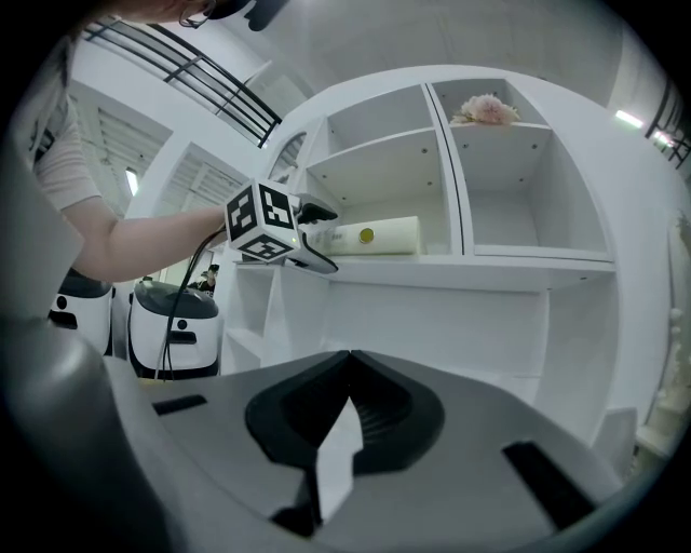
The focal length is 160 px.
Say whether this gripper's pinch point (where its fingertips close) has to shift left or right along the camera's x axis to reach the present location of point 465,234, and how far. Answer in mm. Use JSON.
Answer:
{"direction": "right", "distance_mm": 180}

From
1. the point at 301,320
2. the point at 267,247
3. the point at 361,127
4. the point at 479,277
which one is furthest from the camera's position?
the point at 361,127

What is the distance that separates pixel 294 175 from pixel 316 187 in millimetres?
84

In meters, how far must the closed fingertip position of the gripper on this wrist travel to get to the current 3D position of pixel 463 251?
0.219

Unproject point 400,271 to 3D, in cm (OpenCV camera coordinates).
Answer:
(10.0, -0.3, 30.6)

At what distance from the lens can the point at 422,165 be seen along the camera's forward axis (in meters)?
0.375

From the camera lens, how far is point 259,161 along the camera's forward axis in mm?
1546

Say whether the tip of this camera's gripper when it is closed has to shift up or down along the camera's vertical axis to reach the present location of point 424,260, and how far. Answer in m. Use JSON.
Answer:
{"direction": "up", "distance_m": 0.072}

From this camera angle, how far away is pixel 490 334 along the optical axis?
0.324 m

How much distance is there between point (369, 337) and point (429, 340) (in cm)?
17.3

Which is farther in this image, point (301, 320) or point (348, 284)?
point (348, 284)

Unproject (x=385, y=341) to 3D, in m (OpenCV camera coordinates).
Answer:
(0.111, 0.202, 0.452)

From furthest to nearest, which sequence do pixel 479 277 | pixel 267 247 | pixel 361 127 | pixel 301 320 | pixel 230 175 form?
pixel 230 175
pixel 361 127
pixel 301 320
pixel 479 277
pixel 267 247

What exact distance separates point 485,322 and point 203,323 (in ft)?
4.031

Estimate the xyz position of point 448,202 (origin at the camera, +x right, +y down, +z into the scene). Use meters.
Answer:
(0.163, -0.115, 0.229)

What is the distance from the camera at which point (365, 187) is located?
509mm

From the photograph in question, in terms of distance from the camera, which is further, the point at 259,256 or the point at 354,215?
the point at 354,215

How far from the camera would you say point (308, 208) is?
0.268m

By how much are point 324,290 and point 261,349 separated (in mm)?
273

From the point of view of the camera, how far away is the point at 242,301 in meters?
0.554

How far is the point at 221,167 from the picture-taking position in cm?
137.0

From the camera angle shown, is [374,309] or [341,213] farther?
[341,213]

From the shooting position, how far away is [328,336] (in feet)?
1.786

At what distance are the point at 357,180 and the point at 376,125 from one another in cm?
30.2

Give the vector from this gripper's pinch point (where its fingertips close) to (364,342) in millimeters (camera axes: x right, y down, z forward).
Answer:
(57, 163, 375)

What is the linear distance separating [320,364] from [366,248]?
221 mm

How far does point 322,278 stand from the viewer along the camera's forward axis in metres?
0.547
